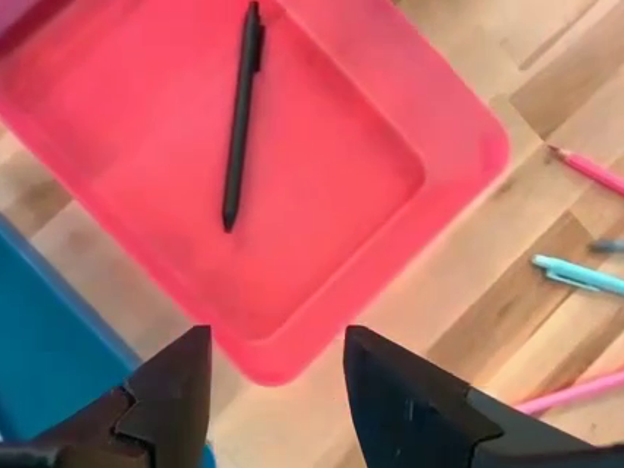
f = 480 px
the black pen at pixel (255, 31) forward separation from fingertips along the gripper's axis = 9.2 inches.
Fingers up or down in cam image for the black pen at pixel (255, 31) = Up.
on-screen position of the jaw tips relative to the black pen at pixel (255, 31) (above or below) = Below.
